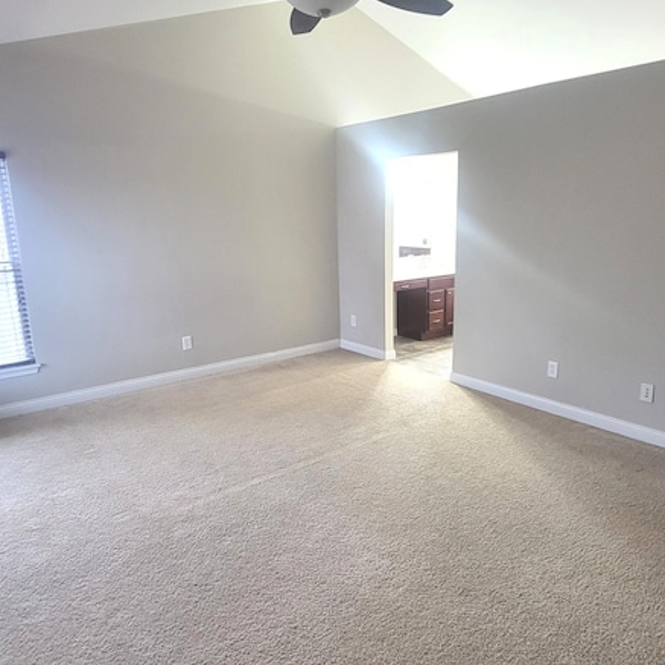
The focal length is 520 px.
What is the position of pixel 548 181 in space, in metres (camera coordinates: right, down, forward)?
(1.51, -1.05, 3.55)

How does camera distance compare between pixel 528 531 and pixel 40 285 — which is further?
pixel 40 285

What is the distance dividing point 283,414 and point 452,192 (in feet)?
14.4

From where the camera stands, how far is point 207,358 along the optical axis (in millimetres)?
4942

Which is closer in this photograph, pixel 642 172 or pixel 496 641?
pixel 496 641

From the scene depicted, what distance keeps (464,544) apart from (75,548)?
1.79 metres

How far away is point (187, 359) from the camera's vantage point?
15.8 ft

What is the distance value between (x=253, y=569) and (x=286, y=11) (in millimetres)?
4507

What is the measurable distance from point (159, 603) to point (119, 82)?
12.2 feet

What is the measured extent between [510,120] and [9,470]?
4.04 m

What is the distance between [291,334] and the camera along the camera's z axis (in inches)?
214

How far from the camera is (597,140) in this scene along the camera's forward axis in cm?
325

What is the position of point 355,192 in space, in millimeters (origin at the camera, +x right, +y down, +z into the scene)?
(236, -1411, 5202)

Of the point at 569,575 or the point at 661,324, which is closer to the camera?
the point at 569,575

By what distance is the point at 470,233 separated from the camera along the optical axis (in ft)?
13.6

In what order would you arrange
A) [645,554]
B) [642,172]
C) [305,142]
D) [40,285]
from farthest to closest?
[305,142], [40,285], [642,172], [645,554]

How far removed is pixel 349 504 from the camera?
2.71 metres

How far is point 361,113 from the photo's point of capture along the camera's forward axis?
5359 millimetres

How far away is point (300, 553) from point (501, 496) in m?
1.11

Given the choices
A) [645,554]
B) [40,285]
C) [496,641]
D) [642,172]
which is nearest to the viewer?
[496,641]

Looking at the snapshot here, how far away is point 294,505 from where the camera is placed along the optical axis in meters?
2.72

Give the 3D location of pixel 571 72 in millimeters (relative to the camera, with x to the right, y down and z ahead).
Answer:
(2278, -2480, 4836)

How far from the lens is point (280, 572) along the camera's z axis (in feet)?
7.31
